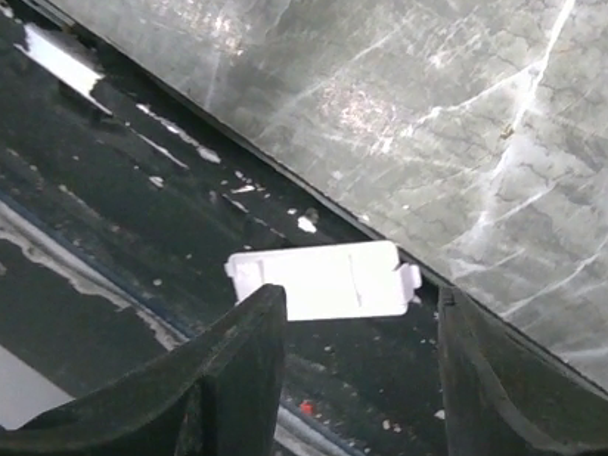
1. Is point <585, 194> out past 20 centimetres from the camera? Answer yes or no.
no
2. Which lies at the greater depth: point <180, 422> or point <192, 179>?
point <192, 179>
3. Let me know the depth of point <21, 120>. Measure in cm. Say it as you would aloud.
twenty-three centimetres
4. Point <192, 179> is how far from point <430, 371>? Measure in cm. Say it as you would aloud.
ten centimetres
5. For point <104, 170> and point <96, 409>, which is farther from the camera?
point <104, 170>
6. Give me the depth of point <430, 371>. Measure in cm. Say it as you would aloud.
twenty centimetres
